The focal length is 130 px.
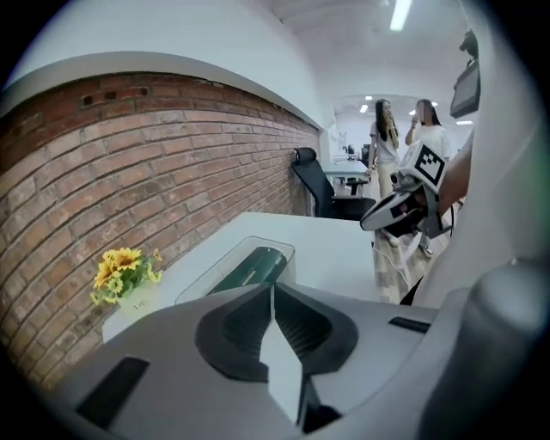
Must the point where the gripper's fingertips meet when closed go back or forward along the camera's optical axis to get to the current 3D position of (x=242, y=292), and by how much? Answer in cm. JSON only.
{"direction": "back", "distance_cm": 2.2}

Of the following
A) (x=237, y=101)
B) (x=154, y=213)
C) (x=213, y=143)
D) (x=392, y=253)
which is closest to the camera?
(x=154, y=213)

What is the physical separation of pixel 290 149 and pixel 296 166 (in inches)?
8.01

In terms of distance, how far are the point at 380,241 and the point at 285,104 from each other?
1722 millimetres

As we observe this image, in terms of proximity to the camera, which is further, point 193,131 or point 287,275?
point 193,131

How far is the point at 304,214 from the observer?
5.716 feet

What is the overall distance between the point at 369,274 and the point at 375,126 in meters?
1.78

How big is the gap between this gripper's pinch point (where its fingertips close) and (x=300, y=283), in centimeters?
20.0

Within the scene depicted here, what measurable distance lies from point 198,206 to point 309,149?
128.3 centimetres

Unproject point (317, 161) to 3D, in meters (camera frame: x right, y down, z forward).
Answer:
(0.515, -0.672, 1.395)

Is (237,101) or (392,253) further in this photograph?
(392,253)

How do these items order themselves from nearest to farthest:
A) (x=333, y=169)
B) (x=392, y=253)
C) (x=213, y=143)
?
1. (x=213, y=143)
2. (x=392, y=253)
3. (x=333, y=169)

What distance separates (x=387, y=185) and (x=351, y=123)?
3625 mm

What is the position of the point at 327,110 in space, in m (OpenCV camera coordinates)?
(1.168, -2.343, 2.171)

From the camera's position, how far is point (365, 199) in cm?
114.3

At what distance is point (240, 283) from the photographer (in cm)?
19.8

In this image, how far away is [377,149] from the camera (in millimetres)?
1152

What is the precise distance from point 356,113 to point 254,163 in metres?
4.65

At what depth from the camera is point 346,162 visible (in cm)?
188.4

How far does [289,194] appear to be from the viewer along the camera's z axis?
4.085 ft

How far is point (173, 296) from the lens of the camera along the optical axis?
27.3cm

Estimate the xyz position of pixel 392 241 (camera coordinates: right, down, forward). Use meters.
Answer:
(1.367, 0.247, 1.174)

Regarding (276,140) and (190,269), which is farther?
(276,140)

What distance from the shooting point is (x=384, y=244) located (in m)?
1.21

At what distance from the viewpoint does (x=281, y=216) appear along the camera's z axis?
1.963 ft

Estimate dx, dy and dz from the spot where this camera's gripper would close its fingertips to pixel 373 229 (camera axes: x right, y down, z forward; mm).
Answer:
(178, -34, 96)

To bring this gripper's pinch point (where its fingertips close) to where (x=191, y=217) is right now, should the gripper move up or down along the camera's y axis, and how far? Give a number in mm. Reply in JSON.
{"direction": "up", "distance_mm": 60}
